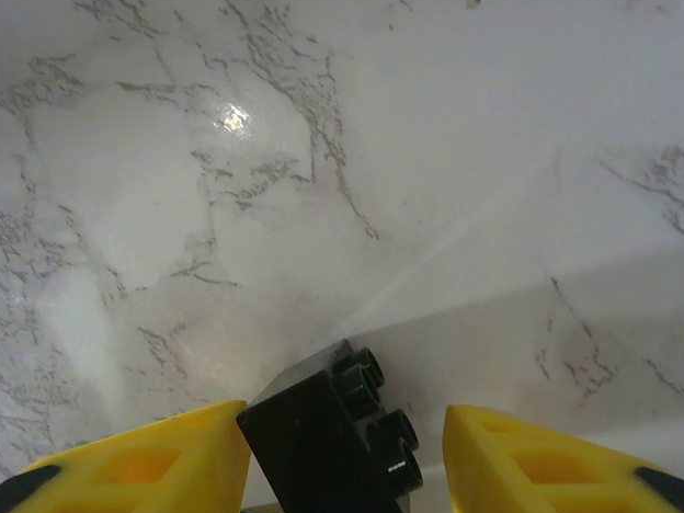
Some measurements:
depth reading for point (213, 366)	11.1 cm
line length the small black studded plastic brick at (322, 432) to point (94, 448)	3.7 cm
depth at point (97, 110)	11.6 cm
